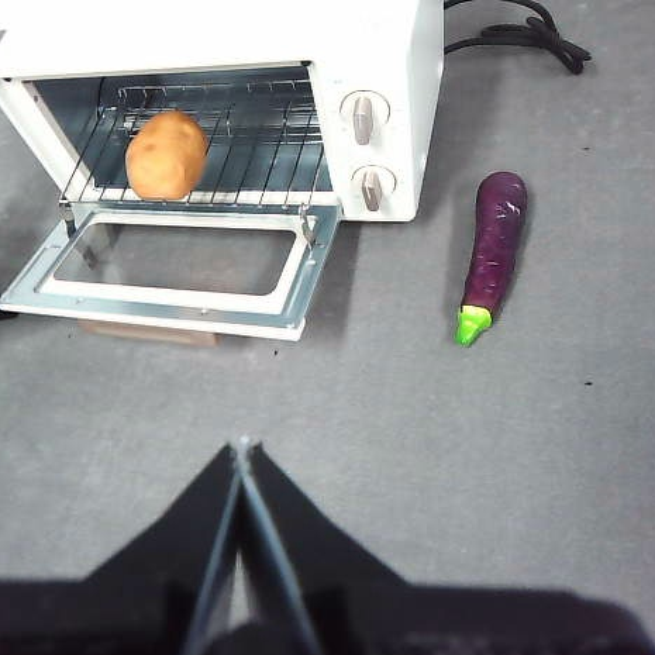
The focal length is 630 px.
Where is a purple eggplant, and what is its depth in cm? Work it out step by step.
Position in the image: (492, 247)
Edge pixels: (470, 256), (516, 264)
Size in pixels = √((516 − 470)² + (264 − 256)²) = 47 px
Physical size ≈ 3.8 cm
Distance = focal length × physical size / size in pixels = 630 × 3.8 / 47 = 50.9 cm
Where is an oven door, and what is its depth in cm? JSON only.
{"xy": [155, 304], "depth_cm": 56.5}
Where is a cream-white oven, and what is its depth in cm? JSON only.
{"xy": [376, 42], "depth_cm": 43.2}
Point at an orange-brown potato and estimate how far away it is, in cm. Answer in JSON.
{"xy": [164, 155], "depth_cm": 52.9}
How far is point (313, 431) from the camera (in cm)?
52.4
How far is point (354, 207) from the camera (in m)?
0.572
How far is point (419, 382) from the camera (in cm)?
52.3
